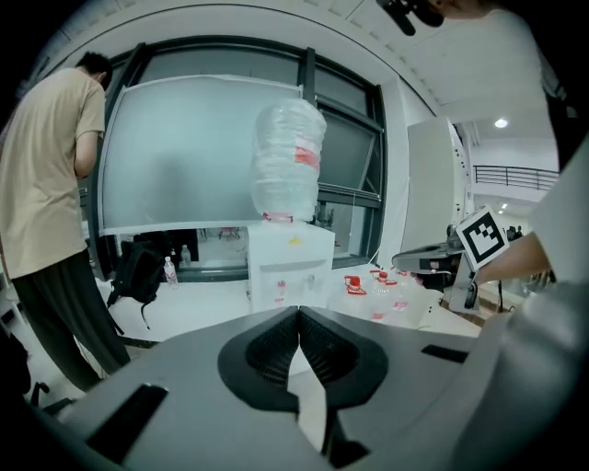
Prompt: Depth estimate for the dispenser @ (290, 268), please.
Response: 0.49 meters

Prompt: how far away is pixel (356, 229) from the dispenser @ (290, 268)
Response: 1.39 meters

Prompt: Is pixel (396, 179) nearer than 2.3 meters to the camera or not? Answer yes or no.
Response: yes

Prompt: What's the straight distance from pixel (381, 195) over to pixel (396, 179)?
Response: 0.22 meters

Prompt: Estimate how far from the lens pixel (381, 195) is.
Response: 1.30 meters

Prompt: Which object lies further away from the lens, pixel (356, 229) or pixel (359, 153)?
Response: pixel (356, 229)

Prompt: what is distance of pixel (385, 196) to the camera
Response: 1.28 meters

Prompt: distance camera pixel (325, 193)
Response: 1.10 meters

